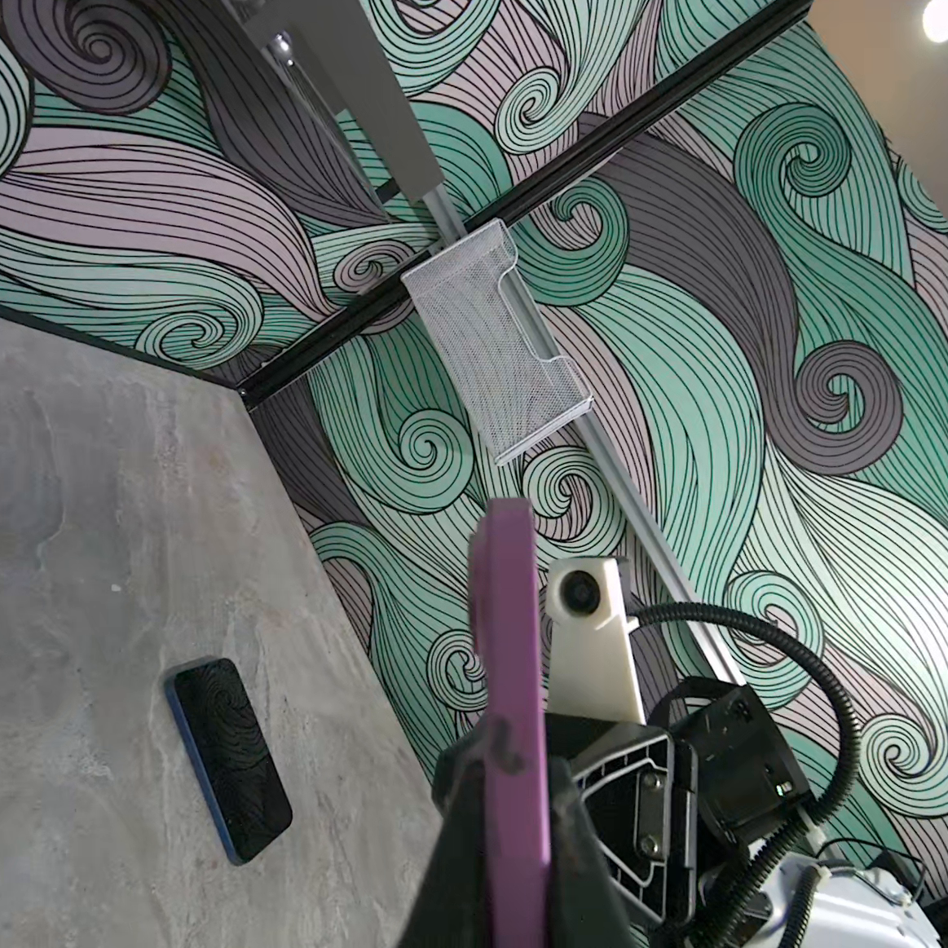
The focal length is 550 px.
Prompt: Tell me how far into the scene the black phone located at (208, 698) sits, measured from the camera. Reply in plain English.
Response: Roughly 18.1in.

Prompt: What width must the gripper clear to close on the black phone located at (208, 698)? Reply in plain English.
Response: Probably around 2.5in.

